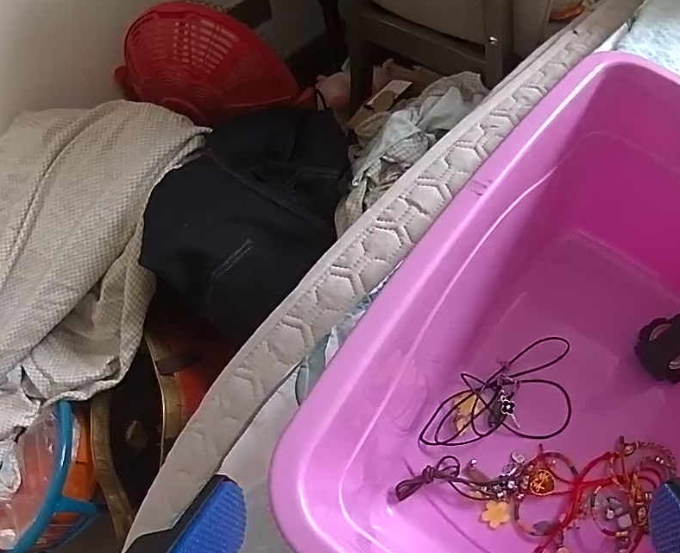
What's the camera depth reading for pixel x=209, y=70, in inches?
~31.8 inches
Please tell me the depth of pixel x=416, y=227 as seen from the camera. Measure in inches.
~19.0 inches
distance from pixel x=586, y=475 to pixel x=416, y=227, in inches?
~10.4 inches
